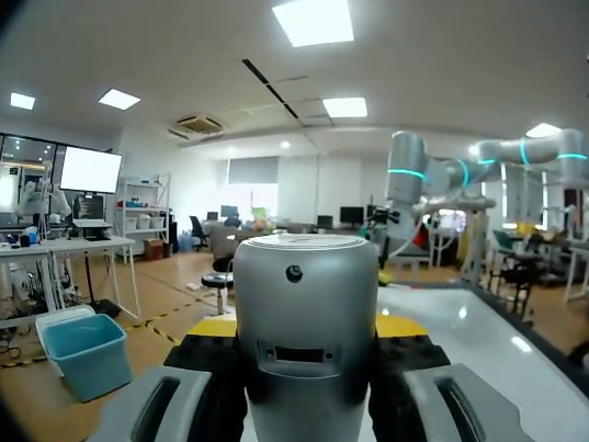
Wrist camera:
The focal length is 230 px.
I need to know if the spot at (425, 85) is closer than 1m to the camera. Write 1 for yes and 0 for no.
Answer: 0
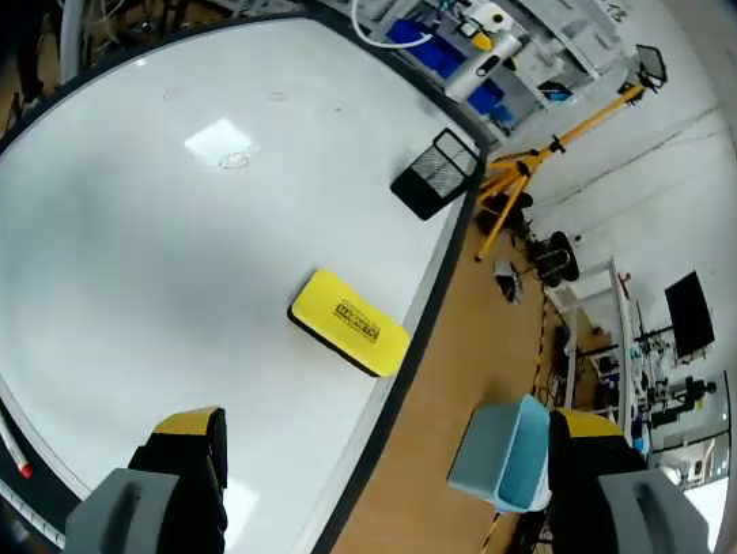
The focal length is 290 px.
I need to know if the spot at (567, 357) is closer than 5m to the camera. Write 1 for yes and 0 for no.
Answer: 1
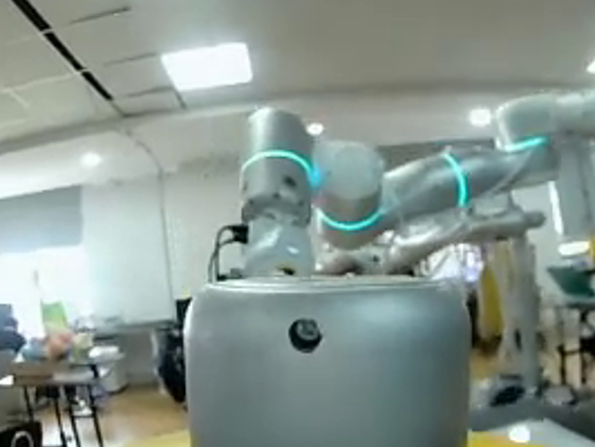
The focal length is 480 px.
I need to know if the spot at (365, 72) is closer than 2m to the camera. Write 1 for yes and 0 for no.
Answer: 0
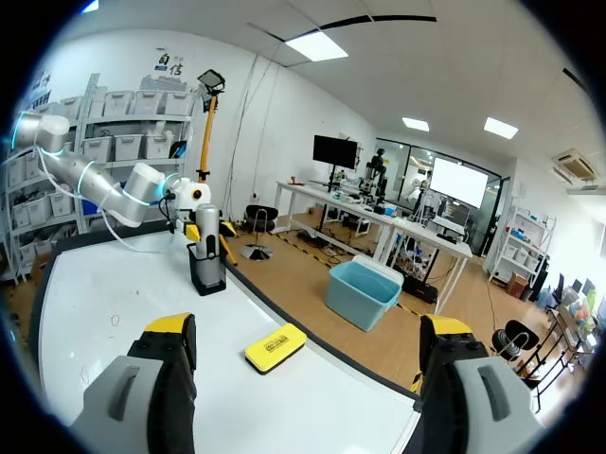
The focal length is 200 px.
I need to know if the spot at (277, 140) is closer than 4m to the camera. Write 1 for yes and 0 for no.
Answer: 1
